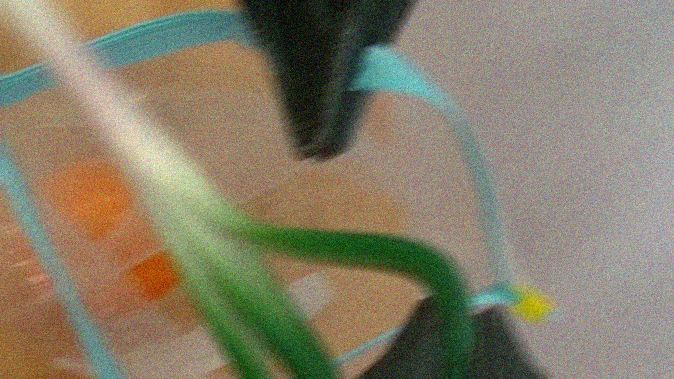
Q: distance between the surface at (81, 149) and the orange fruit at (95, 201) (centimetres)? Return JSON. {"answer_cm": 3.6}
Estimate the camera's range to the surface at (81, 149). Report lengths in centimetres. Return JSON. {"answer_cm": 41.7}
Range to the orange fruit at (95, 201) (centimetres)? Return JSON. {"answer_cm": 39.9}
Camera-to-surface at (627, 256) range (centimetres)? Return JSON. {"answer_cm": 40.7}
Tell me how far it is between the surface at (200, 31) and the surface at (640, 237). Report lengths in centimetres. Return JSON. {"answer_cm": 29.2}
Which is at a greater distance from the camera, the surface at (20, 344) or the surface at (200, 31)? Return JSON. {"answer": "surface at (20, 344)"}
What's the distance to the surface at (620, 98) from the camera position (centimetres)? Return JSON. {"answer_cm": 43.3}
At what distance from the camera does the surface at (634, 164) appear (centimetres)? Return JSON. {"answer_cm": 41.6}
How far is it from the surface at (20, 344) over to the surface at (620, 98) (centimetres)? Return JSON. {"answer_cm": 38.0}
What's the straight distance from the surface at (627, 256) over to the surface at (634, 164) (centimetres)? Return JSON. {"answer_cm": 6.0}
